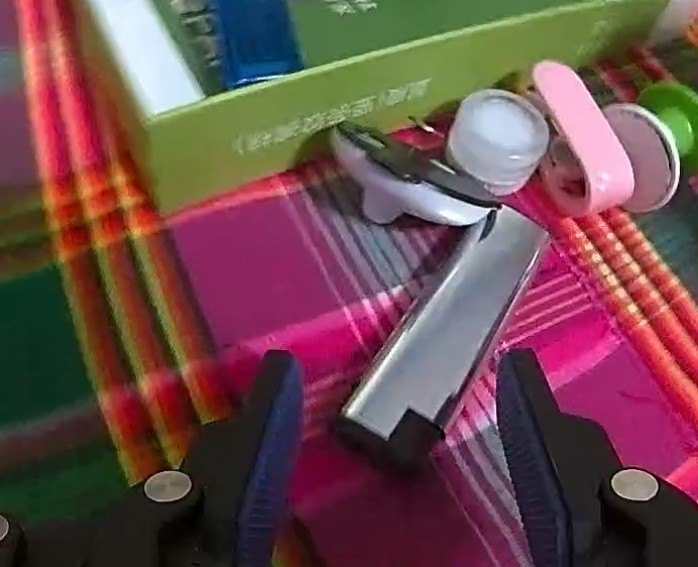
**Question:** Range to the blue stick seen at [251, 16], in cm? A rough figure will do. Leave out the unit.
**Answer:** 17

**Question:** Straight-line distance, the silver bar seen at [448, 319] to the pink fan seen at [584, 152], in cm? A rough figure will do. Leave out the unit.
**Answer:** 6

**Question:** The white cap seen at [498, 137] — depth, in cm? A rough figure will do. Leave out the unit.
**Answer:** 16

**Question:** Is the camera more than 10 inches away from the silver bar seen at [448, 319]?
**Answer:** No.

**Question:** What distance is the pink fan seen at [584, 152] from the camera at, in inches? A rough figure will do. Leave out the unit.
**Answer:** 6

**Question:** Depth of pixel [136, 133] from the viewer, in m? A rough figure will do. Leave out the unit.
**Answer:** 0.14

